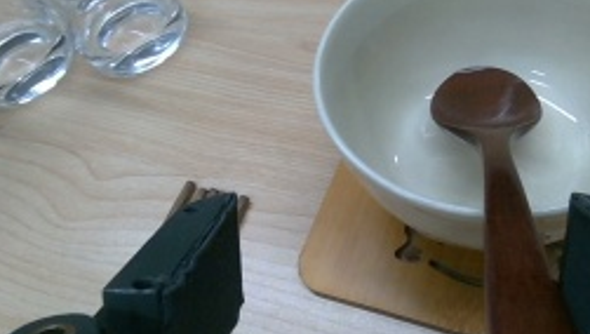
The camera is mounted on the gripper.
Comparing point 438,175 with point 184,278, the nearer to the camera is point 184,278.
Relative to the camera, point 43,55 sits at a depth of 12.5 inches.
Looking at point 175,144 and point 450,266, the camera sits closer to point 450,266.
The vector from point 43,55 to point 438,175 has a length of 9.5 inches.
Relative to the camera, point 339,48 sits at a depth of 7.4 inches.
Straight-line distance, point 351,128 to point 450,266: 2.6 inches.
